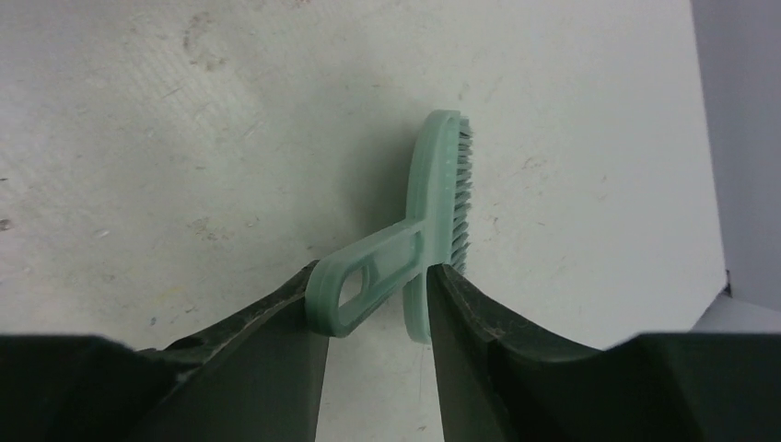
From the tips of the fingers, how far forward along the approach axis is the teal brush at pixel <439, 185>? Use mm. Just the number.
55
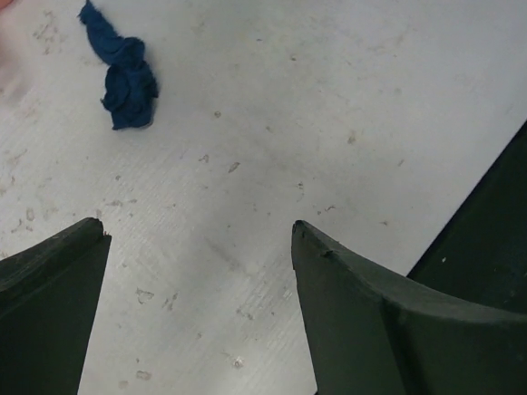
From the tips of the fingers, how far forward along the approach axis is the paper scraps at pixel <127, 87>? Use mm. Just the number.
167
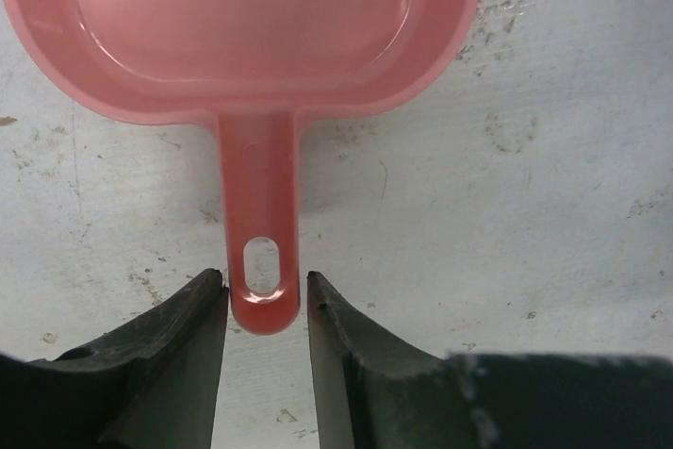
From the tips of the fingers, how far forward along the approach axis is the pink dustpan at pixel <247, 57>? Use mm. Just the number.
65
